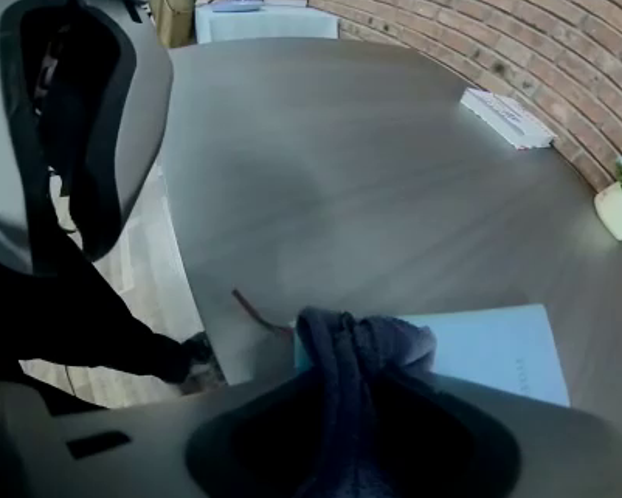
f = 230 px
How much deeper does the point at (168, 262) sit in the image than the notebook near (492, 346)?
It's 85.7 cm farther away.
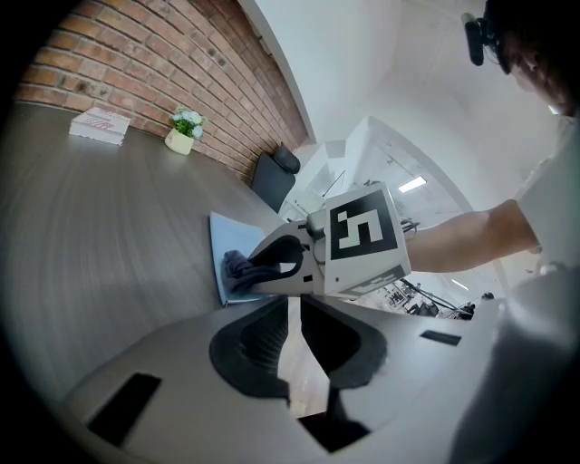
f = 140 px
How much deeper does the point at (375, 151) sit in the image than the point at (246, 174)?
It's 177.6 cm farther away.
